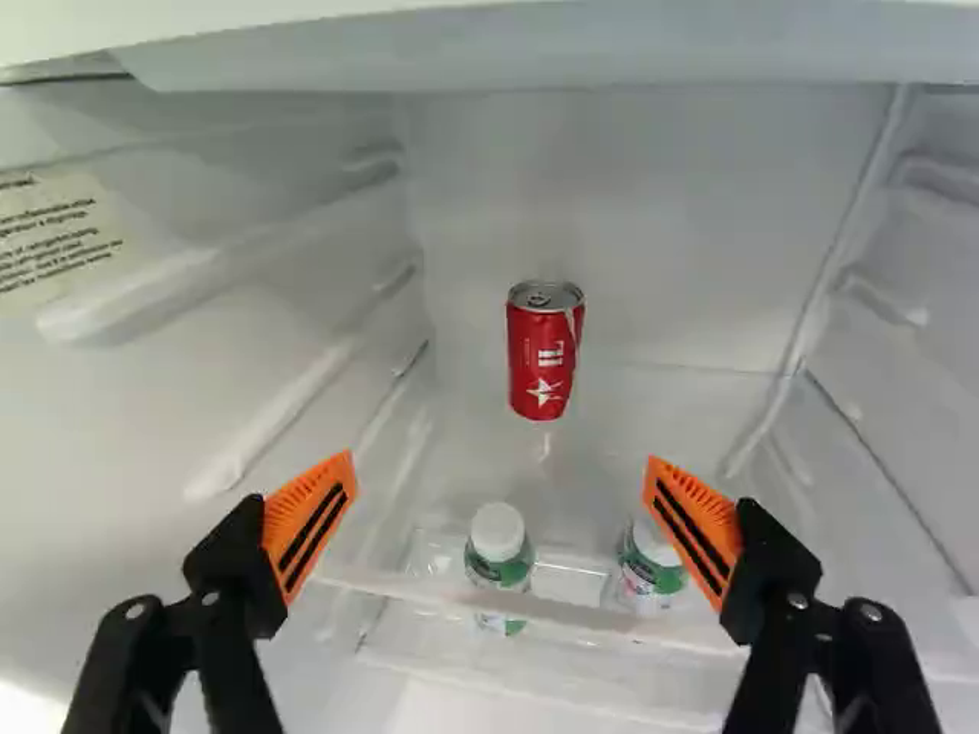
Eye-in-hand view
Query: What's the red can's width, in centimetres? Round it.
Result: 5
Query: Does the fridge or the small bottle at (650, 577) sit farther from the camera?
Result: small bottle
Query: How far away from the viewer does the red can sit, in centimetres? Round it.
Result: 25
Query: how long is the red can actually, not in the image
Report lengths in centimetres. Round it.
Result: 11
